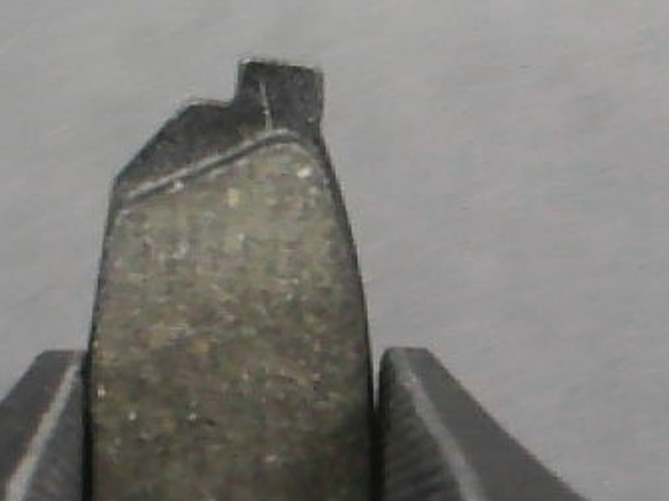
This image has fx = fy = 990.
Which one is farther, camera-wise: the spot at x=136, y=270 or the spot at x=336, y=72? Reply in plain English.

That would be the spot at x=336, y=72.

From where this photo was taken, how far away is the spot at x=214, y=222, in centimetres? Reply in plain English.

Depth: 11.4 cm.

How far away from the viewer does the spot at x=464, y=298 sit, in centimetres? Reply in plain English.

Roughly 33.8 cm from the viewpoint.

what is distance of the spot at x=352, y=486 to the camera
Answer in centimetres. Reply in plain English.

I'd say 12.1 cm.

Measure how far the spot at x=336, y=72 and the spot at x=464, y=298 are from each other. Answer in centimetres. Reply in plain English.

The distance is about 9.7 cm.

Straight-line distance, the spot at x=318, y=326 to the spot at x=214, y=222, in centimetres? Reply in plain English.

Approximately 1.7 cm.

Can you tell me which is farther away, the spot at x=622, y=428 or the spot at x=318, y=326? Reply in plain English.

It would be the spot at x=622, y=428.

dist the spot at x=136, y=270 to the spot at x=622, y=428, in centimetres? Reply in plain English.

I get 24.4 cm.

